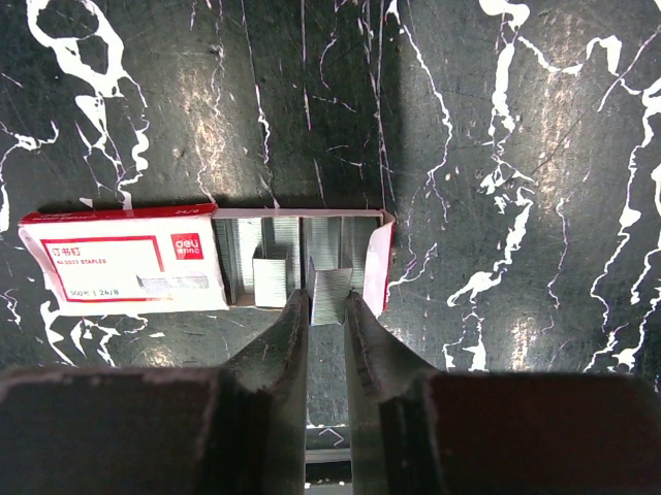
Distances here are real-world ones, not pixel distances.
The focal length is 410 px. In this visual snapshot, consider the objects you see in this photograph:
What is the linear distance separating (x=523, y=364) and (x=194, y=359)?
0.15m

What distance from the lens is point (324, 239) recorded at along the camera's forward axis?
14.6cm

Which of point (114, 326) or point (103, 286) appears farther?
point (114, 326)

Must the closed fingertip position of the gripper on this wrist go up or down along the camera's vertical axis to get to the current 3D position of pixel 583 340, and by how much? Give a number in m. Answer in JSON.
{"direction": "down", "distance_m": 0.019}

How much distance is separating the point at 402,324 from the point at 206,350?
3.37 inches

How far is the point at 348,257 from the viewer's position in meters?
0.15

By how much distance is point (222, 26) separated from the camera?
11.8 centimetres

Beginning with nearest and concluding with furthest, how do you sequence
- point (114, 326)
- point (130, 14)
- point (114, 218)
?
1. point (130, 14)
2. point (114, 218)
3. point (114, 326)

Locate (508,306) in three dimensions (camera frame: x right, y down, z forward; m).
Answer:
(0.071, 0.022, 0.164)

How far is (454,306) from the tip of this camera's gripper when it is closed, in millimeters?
53

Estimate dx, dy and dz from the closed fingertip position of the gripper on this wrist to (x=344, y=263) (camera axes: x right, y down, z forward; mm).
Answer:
(5, -15, 1)

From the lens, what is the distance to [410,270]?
0.16 m

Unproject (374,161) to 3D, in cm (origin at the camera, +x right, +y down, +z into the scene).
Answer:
(1.3, -3.1, 13.7)

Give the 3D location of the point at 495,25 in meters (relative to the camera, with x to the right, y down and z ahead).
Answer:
(0.047, -0.066, 0.117)

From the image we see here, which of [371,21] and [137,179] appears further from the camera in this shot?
[137,179]

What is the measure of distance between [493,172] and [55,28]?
144 millimetres

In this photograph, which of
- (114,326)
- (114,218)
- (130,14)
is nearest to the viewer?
(130,14)

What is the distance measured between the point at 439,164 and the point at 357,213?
32mm

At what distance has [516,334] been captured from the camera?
17.0 cm

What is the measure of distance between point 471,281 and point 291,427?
0.11 m

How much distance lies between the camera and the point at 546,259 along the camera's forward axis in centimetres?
15.4

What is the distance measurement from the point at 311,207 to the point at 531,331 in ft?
0.35

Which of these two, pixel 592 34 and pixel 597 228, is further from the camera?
pixel 597 228

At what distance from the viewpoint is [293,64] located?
0.12 m

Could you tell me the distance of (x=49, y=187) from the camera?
142 millimetres

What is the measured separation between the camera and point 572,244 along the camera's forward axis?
151mm

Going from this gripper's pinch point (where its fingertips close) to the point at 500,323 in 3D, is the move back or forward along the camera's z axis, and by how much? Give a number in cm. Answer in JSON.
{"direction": "forward", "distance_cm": 1.9}
